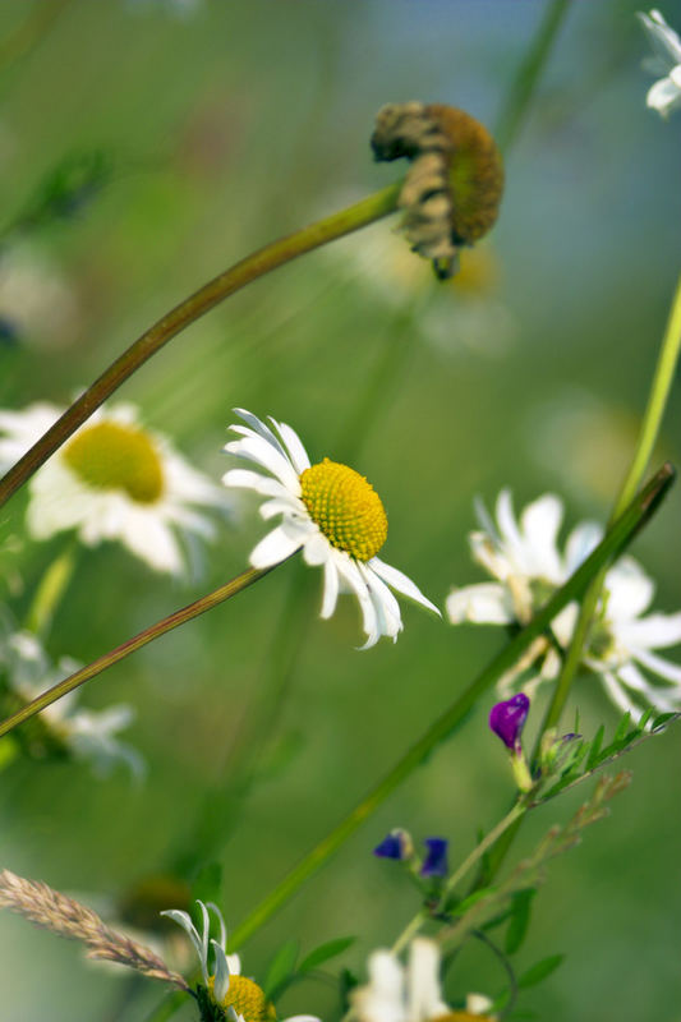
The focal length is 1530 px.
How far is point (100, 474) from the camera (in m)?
0.266
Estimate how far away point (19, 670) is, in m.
0.230
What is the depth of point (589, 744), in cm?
18.0
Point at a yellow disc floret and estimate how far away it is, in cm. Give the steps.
Location: (345, 509)
Edges: (312, 465), (377, 552)
Size in the image = sqrt((377 - 312)**2 + (552 - 465)**2) = 109 px
True size ~ 1.4 cm
Distance from the camera = focal length * true size / size in the image = 1530 * 1.4 / 109 = 19.7 cm
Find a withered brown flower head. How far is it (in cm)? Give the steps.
Location: (441, 176)
Edges: (418, 102), (455, 271)
Size in the image = sqrt((455 - 418)**2 + (271 - 102)**2) = 173 px
True size ~ 2.2 cm
Distance from the camera = focal length * true size / size in the image = 1530 * 2.2 / 173 = 19.5 cm
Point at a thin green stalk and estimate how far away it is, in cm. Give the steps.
Location: (465, 699)
Edges: (235, 944), (672, 469)
Size in the image = sqrt((672 - 235)**2 + (944 - 469)**2) = 645 px
True size ~ 8.6 cm
Distance from the camera = focal length * true size / size in the image = 1530 * 8.6 / 645 = 20.4 cm
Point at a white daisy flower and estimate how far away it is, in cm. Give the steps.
Location: (322, 524)
Edges: (235, 409), (401, 629)
Size in the image = sqrt((401 - 235)**2 + (629 - 409)**2) = 276 px
True size ~ 3.6 cm
Distance from the camera = focal length * true size / size in the image = 1530 * 3.6 / 276 = 20.0 cm
